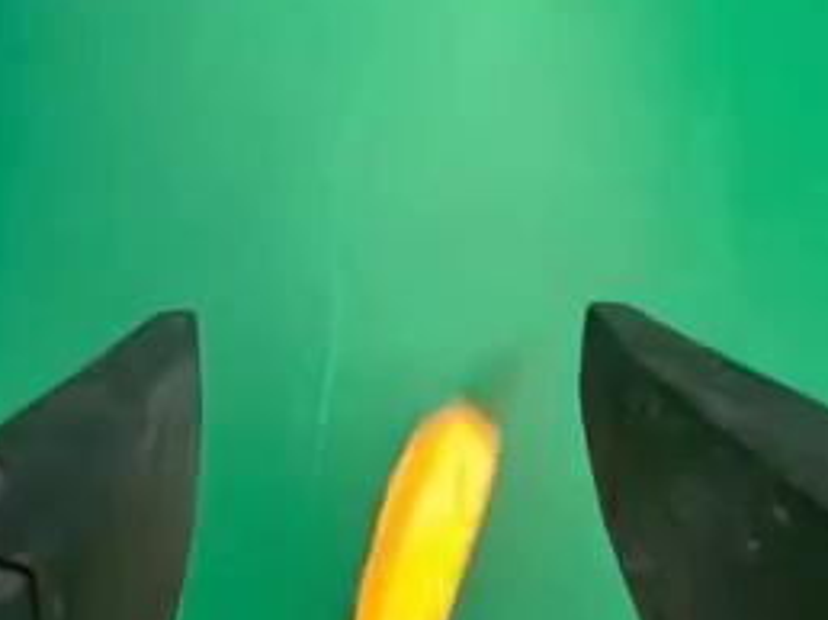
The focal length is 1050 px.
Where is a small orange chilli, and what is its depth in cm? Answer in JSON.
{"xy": [422, 563], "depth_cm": 16.1}
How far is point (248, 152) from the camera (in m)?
0.190
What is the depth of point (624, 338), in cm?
9.6
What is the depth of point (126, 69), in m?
0.195
